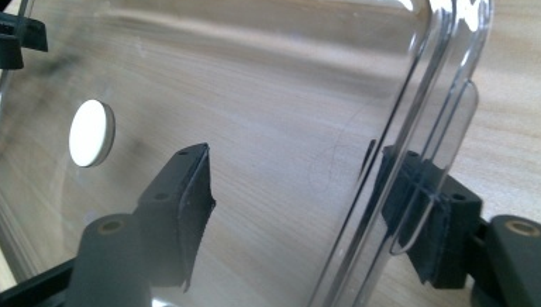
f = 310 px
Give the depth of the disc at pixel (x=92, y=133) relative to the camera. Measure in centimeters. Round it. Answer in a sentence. From the lens, the disc at pixel (x=92, y=133) is about 20 cm away.
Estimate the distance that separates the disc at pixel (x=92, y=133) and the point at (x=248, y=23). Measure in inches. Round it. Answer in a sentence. The direct distance between the disc at pixel (x=92, y=133) and the point at (x=248, y=23) works out to 5 in.
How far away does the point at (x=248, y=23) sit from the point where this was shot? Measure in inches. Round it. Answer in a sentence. The range from the camera to the point at (x=248, y=23) is 7 in.
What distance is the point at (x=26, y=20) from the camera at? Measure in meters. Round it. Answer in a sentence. The distance from the camera to the point at (x=26, y=20) is 0.23 m.
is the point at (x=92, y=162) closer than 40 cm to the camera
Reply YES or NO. YES
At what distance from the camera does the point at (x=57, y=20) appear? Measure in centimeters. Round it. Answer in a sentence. The distance from the camera to the point at (x=57, y=20) is 31 cm.
